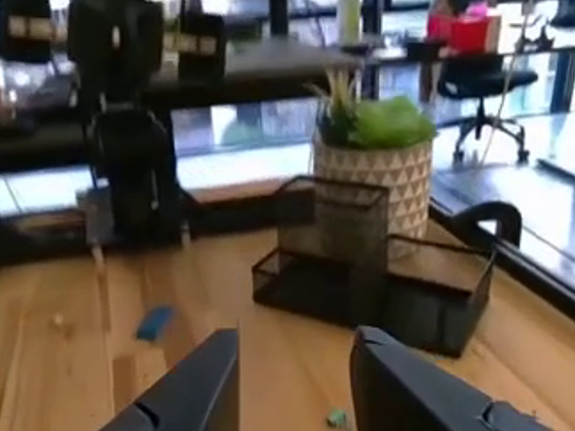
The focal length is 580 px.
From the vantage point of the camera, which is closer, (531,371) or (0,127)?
(531,371)

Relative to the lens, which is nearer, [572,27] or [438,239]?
[438,239]

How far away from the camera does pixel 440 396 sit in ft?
0.255

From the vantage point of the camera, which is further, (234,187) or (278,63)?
(278,63)

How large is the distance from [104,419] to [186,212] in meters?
0.345

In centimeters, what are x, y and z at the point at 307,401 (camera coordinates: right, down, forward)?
(1.5, 14.2, 43.8)

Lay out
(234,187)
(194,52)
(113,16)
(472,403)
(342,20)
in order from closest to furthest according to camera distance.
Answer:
(472,403)
(113,16)
(194,52)
(234,187)
(342,20)

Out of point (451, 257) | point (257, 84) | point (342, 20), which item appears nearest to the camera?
point (451, 257)

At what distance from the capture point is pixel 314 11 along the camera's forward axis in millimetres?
3634

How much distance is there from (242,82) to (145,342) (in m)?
0.567

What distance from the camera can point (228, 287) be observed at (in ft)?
1.977

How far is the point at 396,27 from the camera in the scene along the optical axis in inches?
150.60

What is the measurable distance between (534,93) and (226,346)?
14.389 ft

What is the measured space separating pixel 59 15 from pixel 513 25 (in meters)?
2.640

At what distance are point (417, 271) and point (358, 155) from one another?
136 mm

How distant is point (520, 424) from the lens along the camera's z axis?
0.231 ft

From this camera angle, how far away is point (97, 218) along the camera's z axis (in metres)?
0.714

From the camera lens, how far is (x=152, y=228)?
694mm

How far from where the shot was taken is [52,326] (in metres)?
0.538

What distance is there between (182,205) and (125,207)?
77 mm

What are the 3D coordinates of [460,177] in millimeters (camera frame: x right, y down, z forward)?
(953, -208, 3330)

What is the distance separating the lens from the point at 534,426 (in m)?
0.070

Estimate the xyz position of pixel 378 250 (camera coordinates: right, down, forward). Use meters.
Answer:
(0.086, 0.034, 0.568)
